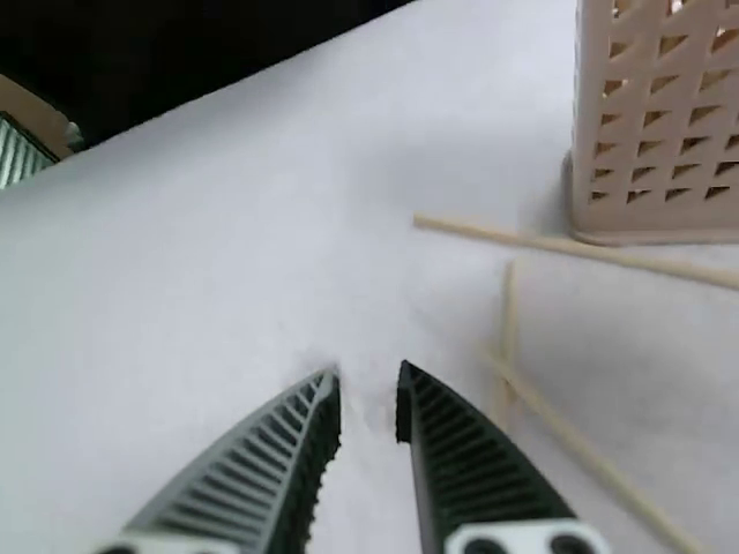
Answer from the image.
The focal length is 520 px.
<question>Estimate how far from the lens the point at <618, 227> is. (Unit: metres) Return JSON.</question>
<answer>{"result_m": 0.259}</answer>
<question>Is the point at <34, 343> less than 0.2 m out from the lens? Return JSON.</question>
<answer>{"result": false}</answer>
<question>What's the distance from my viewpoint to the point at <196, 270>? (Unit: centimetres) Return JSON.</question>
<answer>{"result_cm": 33.8}</answer>
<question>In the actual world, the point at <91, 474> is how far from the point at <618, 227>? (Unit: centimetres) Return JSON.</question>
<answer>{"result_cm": 30.0}</answer>
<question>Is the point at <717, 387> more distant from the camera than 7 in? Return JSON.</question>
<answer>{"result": true}</answer>
